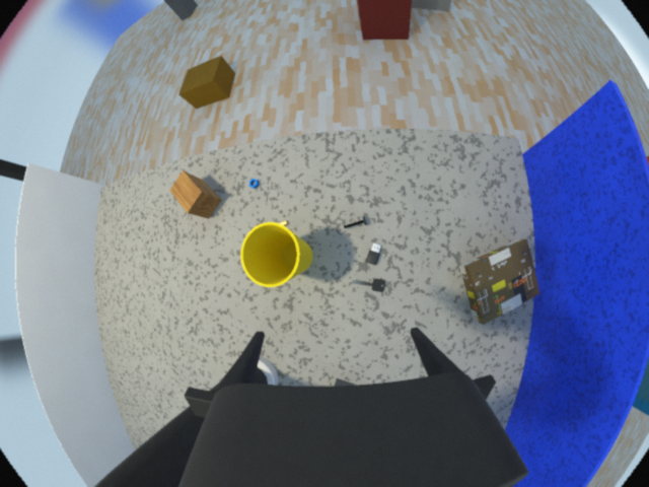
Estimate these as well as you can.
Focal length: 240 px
1. At what distance from the camera does the block at (195, 195) appear (inches)? Number only.
14.7
2. The USB stick at (373, 255) further away than the nut at (251, 182)? (Y/N)
N.
3. Guess how far the cup at (274, 255) is from the lens. (in inches) Number only.
14.7
4. Now find how far the nut at (251, 182) is from the USB stick at (373, 255). (in inches) Number only.
10.0
5. Which is at a greater distance from the camera, the surface at (187, 256) or the key at (374, 284)?
surface at (187, 256)
